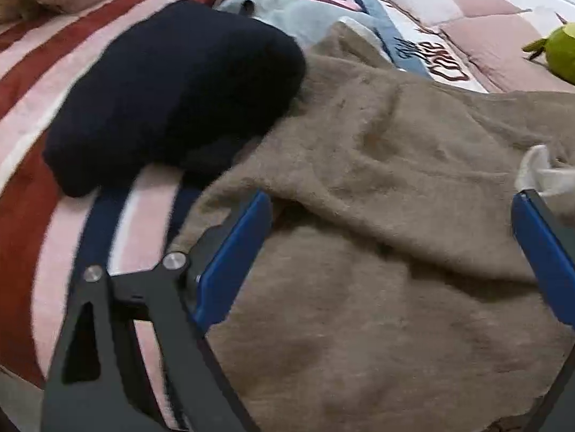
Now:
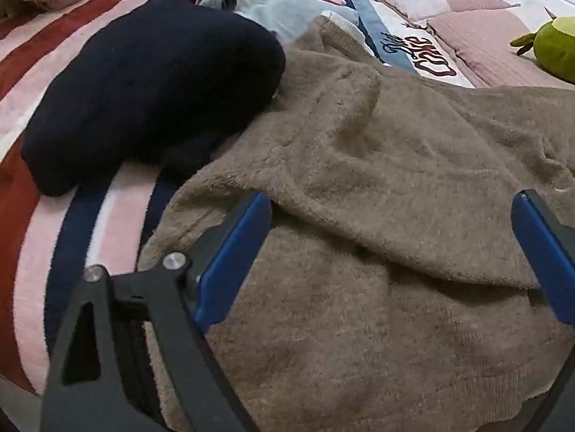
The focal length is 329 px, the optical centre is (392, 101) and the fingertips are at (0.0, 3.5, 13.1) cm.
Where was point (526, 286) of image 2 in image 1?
[538, 284]
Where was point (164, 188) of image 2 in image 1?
[188, 189]
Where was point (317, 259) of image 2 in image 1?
[341, 258]
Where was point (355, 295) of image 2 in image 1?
[378, 292]
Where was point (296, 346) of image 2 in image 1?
[320, 342]
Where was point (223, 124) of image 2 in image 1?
[240, 129]
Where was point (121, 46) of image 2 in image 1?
[139, 50]
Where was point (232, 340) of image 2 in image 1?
[257, 336]
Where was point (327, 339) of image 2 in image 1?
[350, 335]
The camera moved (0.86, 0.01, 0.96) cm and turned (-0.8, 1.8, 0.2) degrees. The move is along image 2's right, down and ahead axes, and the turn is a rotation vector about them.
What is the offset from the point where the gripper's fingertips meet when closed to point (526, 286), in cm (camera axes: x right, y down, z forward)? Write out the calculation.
Same point in image 1: (538, 284)
Lens distortion: too large to triangulate
Depth ≈ 21.9 cm
Right of the camera ≈ 10.9 cm
Down from the camera ≈ 15.0 cm
From the fingertips = (right, down, depth) - fingertips = (10.9, 15.0, 21.9) - (0.0, 3.5, 13.1) = (10.9, 11.5, 8.8) cm
Between the fingers? no
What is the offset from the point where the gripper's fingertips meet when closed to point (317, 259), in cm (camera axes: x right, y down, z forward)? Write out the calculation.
Same point in image 1: (341, 258)
Lens distortion: too large to triangulate
Depth ≈ 19.0 cm
Right of the camera ≈ -4.9 cm
Down from the camera ≈ 10.2 cm
From the fingertips = (right, down, depth) - fingertips = (-4.9, 10.2, 19.0) - (0.0, 3.5, 13.1) = (-4.9, 6.7, 5.9) cm
Between the fingers? no
